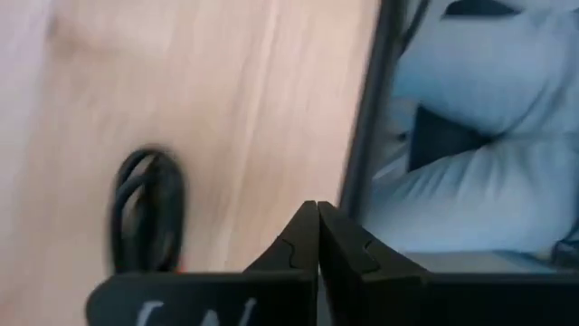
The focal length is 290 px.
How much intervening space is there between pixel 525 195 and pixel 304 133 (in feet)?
1.679

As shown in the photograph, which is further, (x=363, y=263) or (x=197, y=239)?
(x=197, y=239)

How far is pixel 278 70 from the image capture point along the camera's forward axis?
0.506ft

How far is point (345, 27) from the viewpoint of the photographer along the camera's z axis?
0.164 meters

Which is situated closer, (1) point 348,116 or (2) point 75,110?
(2) point 75,110

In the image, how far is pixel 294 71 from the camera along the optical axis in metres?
0.157

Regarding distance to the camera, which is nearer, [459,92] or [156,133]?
[156,133]

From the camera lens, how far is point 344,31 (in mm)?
164

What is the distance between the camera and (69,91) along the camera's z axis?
125mm

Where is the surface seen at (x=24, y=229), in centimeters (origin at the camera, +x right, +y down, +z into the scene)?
(-11.5, 2.7, 12.4)

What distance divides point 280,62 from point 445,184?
43.5 centimetres

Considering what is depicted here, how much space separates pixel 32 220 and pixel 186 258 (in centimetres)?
6.7

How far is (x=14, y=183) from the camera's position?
4.79 inches

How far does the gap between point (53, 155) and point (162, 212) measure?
5.1cm

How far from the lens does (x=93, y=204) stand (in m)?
0.132

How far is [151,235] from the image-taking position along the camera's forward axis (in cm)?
13.6

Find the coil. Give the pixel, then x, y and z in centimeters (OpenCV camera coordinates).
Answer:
(149,213), at (-6.6, 2.2, 13.6)

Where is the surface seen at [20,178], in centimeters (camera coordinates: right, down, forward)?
(-11.4, 0.5, 12.2)
